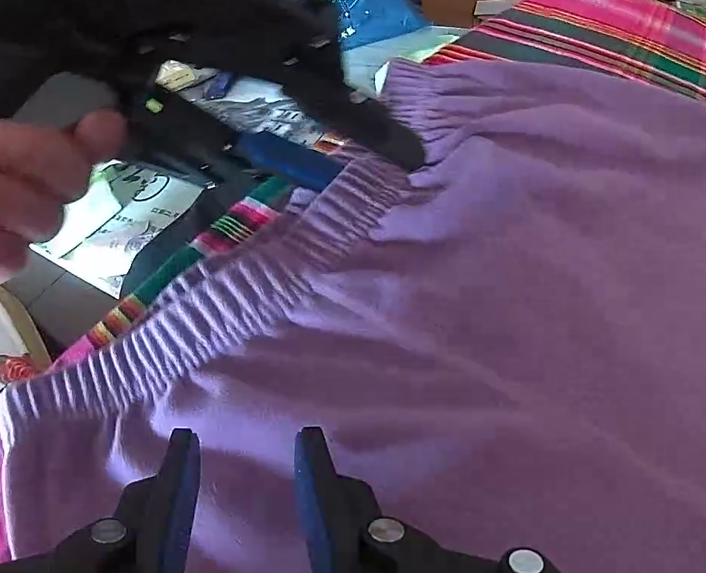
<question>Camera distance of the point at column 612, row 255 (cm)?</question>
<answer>Roughly 15.6 cm.</answer>
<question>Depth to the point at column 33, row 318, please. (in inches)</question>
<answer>About 35.1 in.</answer>
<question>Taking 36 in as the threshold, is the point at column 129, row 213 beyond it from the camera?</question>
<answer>No</answer>
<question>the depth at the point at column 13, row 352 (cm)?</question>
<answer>Roughly 65.7 cm from the viewpoint.</answer>
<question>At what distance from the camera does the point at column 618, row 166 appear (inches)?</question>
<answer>It's 7.1 in away.</answer>
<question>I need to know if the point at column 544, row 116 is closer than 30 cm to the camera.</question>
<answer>Yes</answer>
